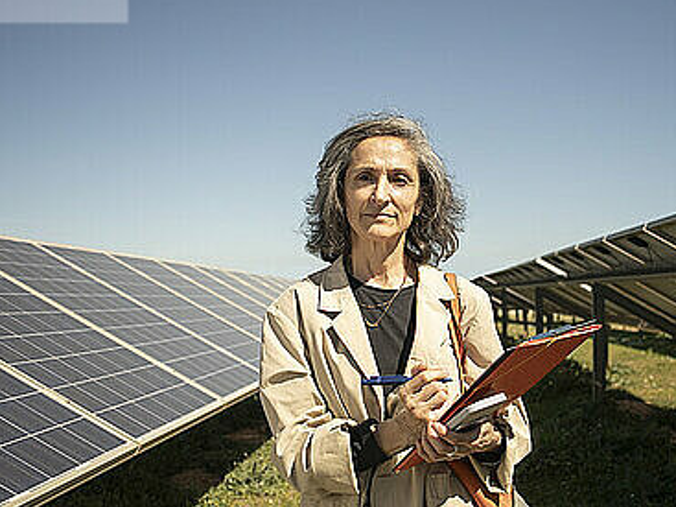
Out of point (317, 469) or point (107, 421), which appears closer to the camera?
point (317, 469)

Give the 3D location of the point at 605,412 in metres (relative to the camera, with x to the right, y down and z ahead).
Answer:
(4.03, 2.39, 11.52)

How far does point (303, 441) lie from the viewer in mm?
2237

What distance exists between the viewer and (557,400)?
13.8 meters

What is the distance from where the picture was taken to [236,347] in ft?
34.2

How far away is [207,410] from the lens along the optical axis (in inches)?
271

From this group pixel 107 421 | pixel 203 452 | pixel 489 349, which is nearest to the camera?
pixel 489 349

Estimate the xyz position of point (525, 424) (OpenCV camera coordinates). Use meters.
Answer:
(0.59, 0.54, 2.41)

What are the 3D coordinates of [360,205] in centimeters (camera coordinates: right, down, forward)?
(7, -15, 249)

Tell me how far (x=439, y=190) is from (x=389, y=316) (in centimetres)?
49

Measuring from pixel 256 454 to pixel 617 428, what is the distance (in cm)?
488

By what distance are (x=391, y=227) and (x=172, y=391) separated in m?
4.97

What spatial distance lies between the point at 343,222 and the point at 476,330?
0.58 metres

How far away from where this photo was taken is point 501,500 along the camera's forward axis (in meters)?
2.37

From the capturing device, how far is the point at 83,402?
568cm

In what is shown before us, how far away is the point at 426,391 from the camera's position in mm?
2095

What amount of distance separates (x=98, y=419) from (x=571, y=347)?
161 inches

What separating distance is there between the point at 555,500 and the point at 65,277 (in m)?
5.99

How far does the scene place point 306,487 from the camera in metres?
2.24

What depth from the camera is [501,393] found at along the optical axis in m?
2.06

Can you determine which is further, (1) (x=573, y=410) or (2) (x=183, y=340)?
(1) (x=573, y=410)

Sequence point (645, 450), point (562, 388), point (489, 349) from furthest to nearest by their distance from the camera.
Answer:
point (562, 388)
point (645, 450)
point (489, 349)

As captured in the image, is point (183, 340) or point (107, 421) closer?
point (107, 421)
